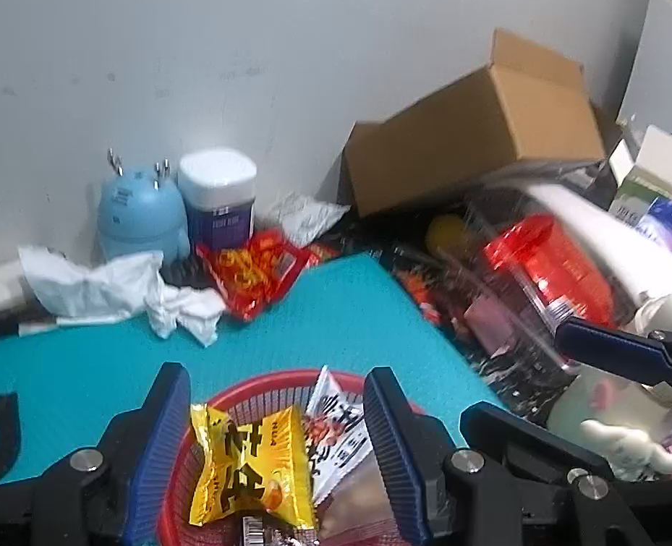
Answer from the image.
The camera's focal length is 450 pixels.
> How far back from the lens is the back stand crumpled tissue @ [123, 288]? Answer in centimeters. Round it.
34 centimeters
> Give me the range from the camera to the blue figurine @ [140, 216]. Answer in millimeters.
346 millimeters
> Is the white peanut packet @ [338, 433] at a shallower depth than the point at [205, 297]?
Yes
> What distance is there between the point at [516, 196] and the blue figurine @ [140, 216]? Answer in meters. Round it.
0.37 meters
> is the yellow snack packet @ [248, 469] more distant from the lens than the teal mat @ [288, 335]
No
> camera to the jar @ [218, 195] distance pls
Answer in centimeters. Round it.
39 centimeters
